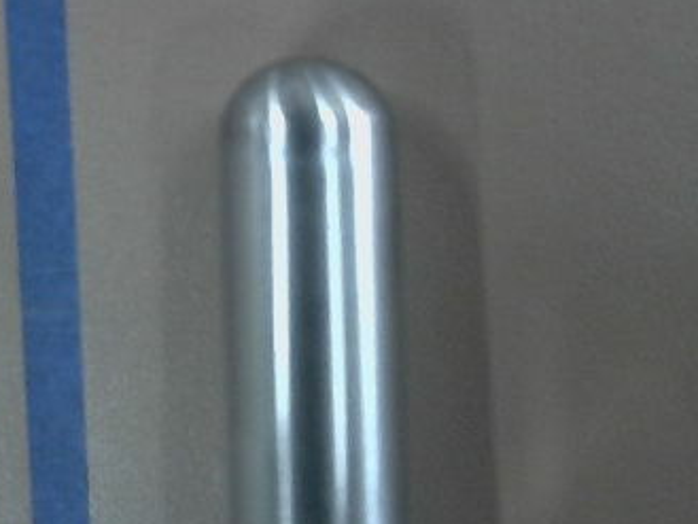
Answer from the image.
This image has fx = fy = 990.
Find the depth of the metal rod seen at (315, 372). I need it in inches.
Approximately 5.3 inches.

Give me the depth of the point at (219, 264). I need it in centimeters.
Approximately 15.2 centimeters.

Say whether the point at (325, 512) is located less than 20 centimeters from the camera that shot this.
Yes.

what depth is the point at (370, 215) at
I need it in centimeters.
Approximately 13.4 centimeters.

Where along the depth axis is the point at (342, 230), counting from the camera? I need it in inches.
Approximately 5.2 inches.

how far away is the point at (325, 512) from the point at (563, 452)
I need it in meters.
Approximately 0.039 meters.

